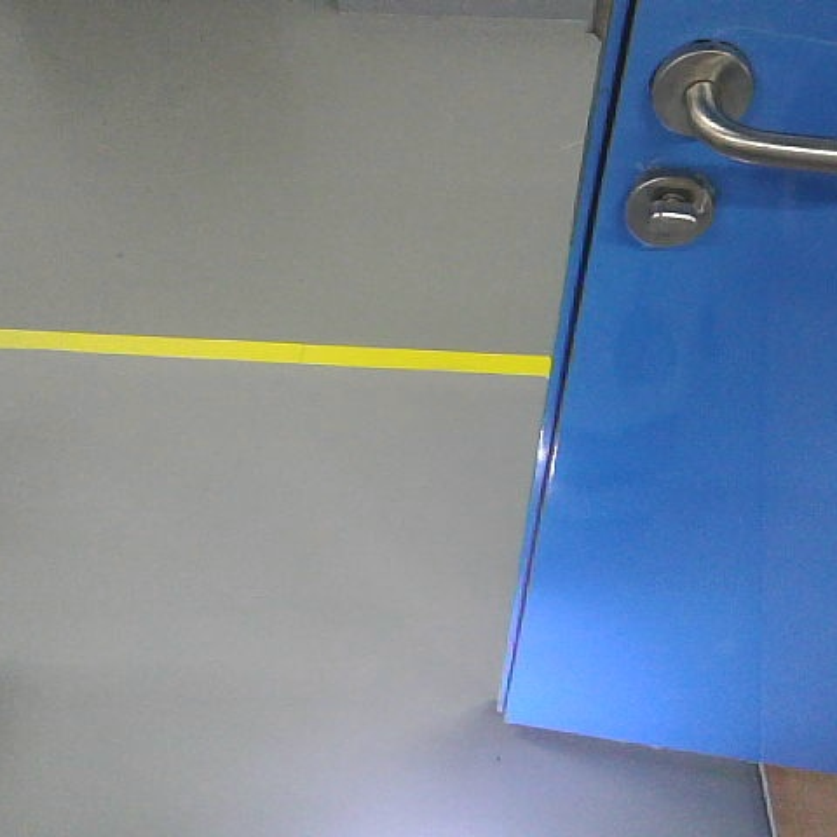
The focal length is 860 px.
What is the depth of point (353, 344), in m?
1.772
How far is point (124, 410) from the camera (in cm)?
168.3
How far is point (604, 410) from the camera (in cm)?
69.8
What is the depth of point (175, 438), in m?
1.633
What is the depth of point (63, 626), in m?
1.392
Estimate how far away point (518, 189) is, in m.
2.096
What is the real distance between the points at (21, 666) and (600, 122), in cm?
125.7
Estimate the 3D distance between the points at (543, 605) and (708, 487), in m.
0.282
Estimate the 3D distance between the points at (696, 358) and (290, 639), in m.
0.931
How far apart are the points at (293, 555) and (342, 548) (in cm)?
8.4
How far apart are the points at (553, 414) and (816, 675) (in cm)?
51.9
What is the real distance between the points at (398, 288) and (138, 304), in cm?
57.0
